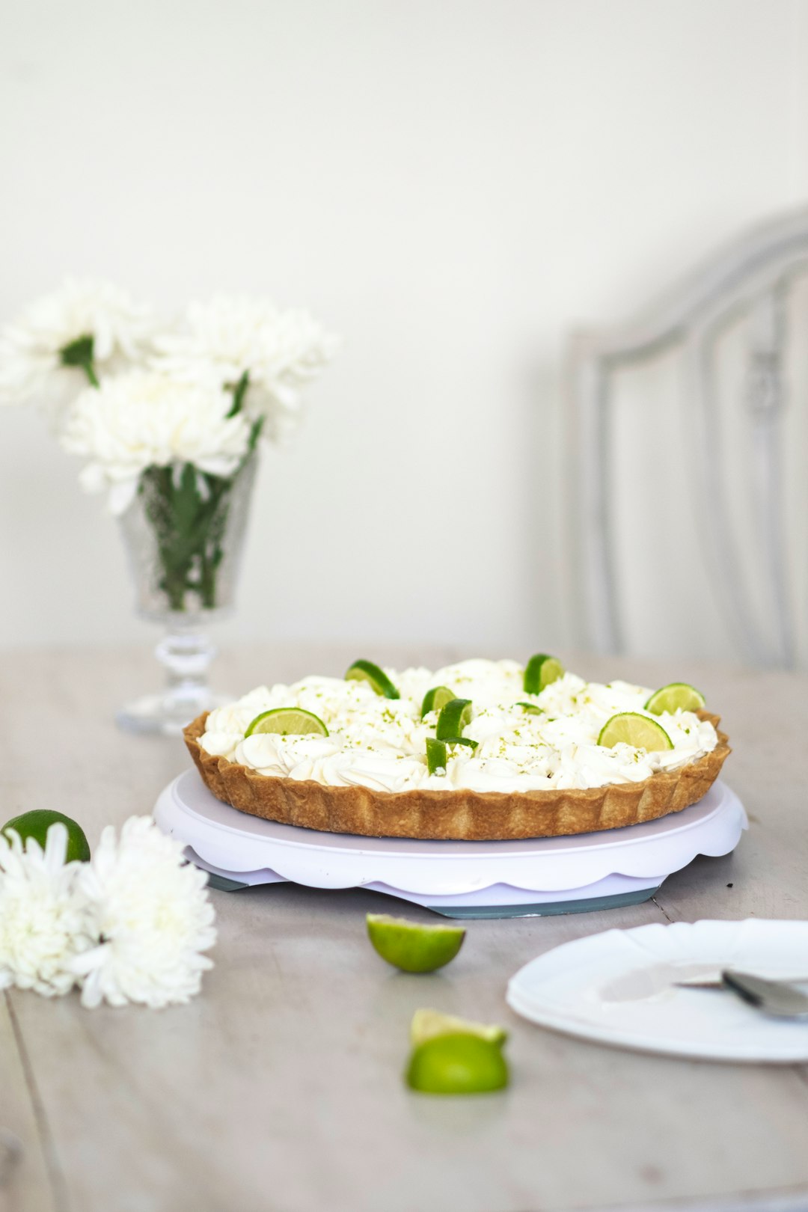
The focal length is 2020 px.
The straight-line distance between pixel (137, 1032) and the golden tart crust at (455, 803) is 0.199 m.
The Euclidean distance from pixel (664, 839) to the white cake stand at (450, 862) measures 0.112 m.
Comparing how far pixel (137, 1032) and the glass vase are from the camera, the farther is the glass vase.
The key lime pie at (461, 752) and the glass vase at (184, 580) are 0.480 m apart.
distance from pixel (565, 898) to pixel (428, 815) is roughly 0.078 m
